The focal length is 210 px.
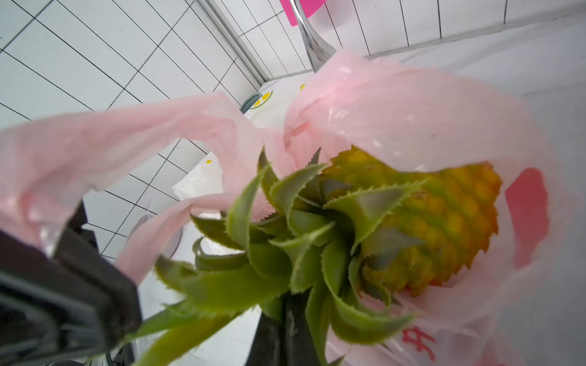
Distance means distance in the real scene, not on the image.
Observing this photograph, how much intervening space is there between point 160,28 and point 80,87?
0.24 m

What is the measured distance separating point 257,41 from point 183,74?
0.23 meters

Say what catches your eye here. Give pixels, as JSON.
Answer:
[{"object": "spiky green crown", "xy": [374, 207]}]

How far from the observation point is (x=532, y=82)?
0.843 ft

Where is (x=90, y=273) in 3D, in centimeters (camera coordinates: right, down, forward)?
(-5.5, 2.3, 5.5)

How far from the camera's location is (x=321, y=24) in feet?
1.58

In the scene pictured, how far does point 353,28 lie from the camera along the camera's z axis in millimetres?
452

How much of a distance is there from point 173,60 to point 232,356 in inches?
25.77

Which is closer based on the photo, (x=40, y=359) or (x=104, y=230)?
(x=40, y=359)

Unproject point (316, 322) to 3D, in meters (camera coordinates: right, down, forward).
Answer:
(0.009, 0.048, 0.080)

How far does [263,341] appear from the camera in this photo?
6.5 centimetres

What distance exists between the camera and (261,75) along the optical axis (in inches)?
29.35

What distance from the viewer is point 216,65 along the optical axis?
651mm

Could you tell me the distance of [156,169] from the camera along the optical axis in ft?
1.92

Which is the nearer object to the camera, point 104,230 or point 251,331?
point 251,331

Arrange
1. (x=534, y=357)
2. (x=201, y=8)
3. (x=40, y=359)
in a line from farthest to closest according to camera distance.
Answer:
1. (x=201, y=8)
2. (x=534, y=357)
3. (x=40, y=359)

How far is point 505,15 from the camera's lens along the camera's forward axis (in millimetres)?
321

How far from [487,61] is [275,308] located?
15.88 inches
